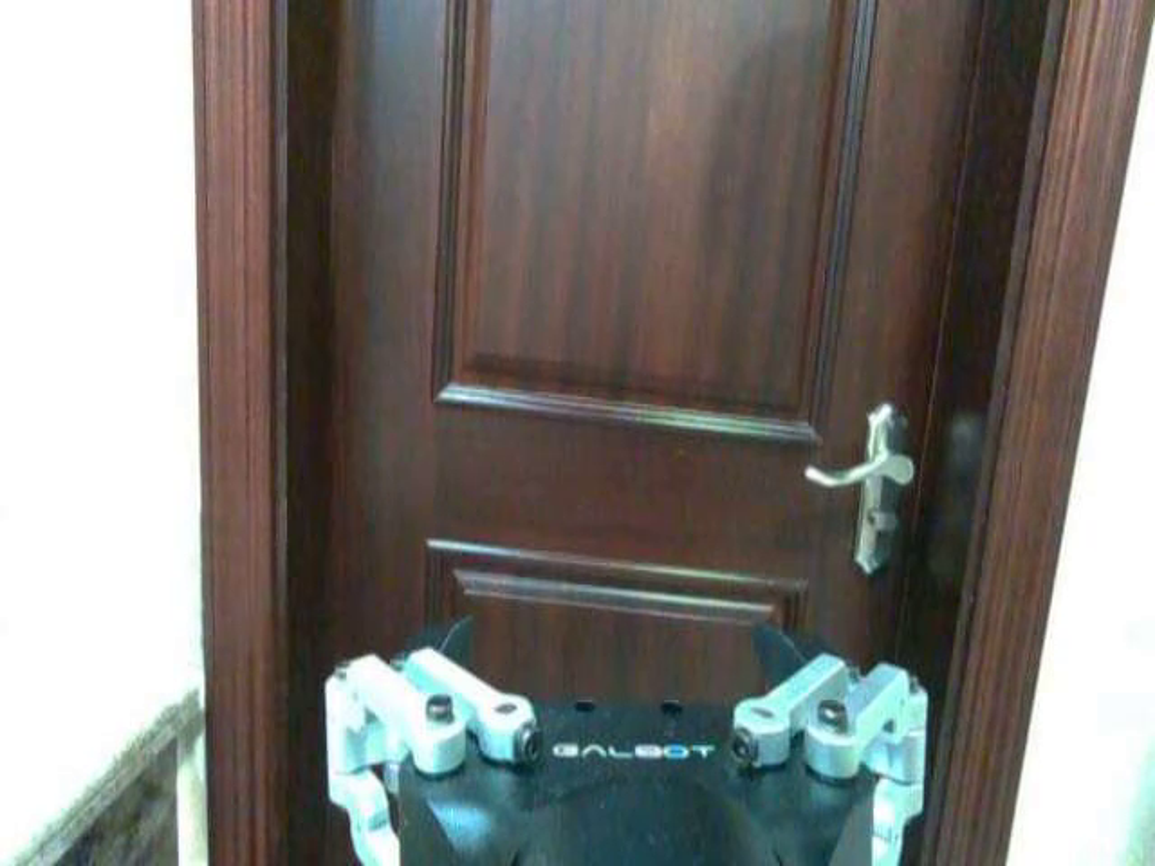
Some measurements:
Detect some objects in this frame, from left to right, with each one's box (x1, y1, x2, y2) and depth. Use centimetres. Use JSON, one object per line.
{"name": "brown wooden door", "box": [319, 0, 982, 700], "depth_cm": 64.2}
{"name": "silver door handle", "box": [805, 404, 915, 574], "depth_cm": 61.2}

